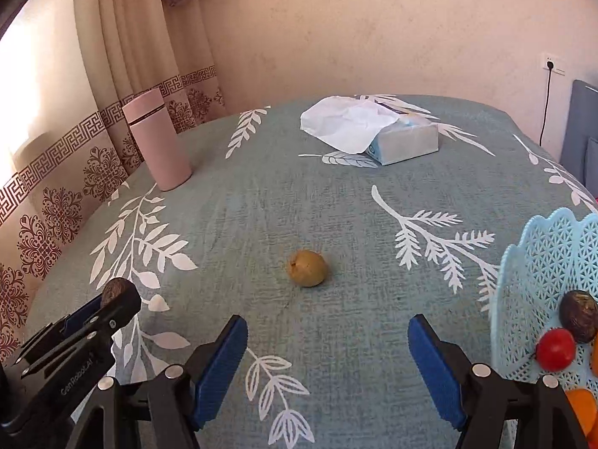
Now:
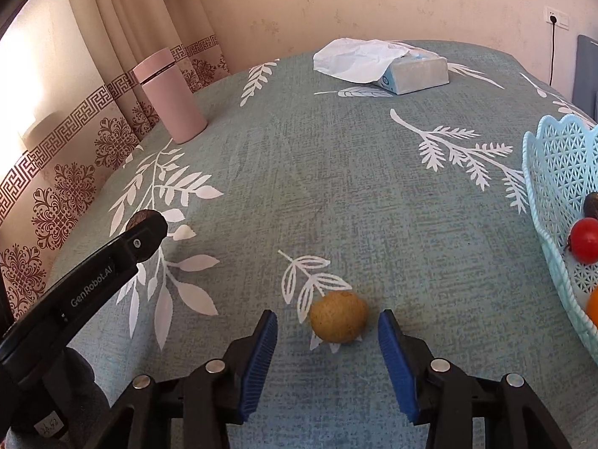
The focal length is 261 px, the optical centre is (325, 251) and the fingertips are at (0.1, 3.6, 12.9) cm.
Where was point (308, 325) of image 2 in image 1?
[267, 423]
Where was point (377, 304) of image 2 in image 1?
[331, 411]
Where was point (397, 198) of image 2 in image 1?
[364, 301]
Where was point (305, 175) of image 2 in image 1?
[277, 261]
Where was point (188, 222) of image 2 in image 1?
[163, 292]
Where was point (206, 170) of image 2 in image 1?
[183, 233]
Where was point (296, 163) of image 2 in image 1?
[270, 245]
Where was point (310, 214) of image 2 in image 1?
[277, 309]
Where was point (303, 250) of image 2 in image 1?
[268, 348]
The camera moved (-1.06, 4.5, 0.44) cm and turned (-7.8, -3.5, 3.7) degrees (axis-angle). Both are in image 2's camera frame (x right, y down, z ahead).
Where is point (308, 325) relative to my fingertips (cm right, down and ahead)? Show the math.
Match in image 1: (267, 423)
Lens distortion: too large to triangulate
Estimated depth ≈ 13.8 cm
Right of the camera = (x − centre x) × depth ÷ focal length = (308 − 325) × 13.8 ÷ 261 = -0.9 cm
Down from the camera = (y − centre y) × depth ÷ focal length = (325 − 251) × 13.8 ÷ 261 = 3.9 cm
From the fingertips = (right, down, depth) − fingertips = (-0.9, 3.9, 13.8) − (0.1, 3.6, 12.9) = (-1.0, 0.3, 0.9) cm
If I closed now, would that point be between the fingertips? maybe
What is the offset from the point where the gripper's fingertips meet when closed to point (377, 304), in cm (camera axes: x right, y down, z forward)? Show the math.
Match in image 1: (331, 411)
Lens distortion: too large to triangulate
Estimated depth ≈ 13.6 cm
Right of the camera = (x − centre x) × depth ÷ focal length = (377 − 325) × 13.6 ÷ 261 = 2.7 cm
Down from the camera = (y − centre y) × depth ÷ focal length = (304 − 251) × 13.6 ÷ 261 = 2.8 cm
From the fingertips = (right, down, depth) − fingertips = (2.7, 2.8, 13.6) − (0.1, 3.6, 12.9) = (2.6, -0.8, 0.7) cm
If I closed now, would that point be between the fingertips? maybe
